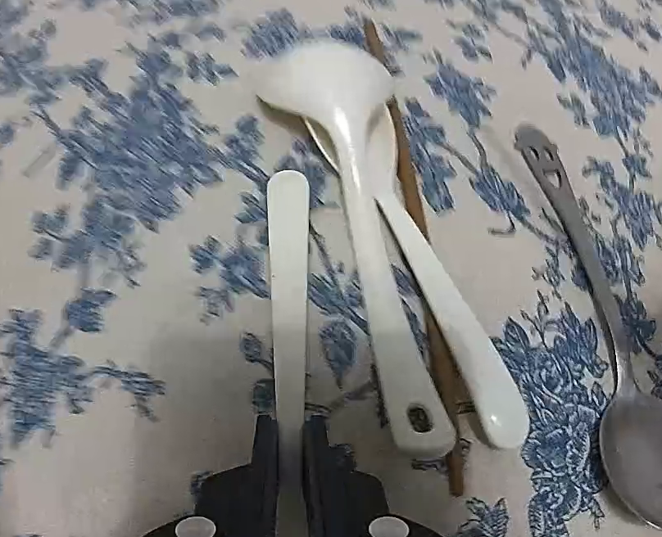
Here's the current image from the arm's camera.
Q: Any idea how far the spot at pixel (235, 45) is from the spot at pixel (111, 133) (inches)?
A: It comes to 2.9 inches.
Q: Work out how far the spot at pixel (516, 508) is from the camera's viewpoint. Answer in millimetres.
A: I'd say 124 millimetres.
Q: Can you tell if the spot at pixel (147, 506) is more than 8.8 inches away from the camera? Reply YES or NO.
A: NO.
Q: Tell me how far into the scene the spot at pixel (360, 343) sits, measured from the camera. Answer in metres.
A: Somewhere near 0.146 metres.
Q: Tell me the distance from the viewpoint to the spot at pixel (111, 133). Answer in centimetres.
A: Approximately 18.5 centimetres.
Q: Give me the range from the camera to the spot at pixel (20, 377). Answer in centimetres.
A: 13.2 centimetres, roughly.
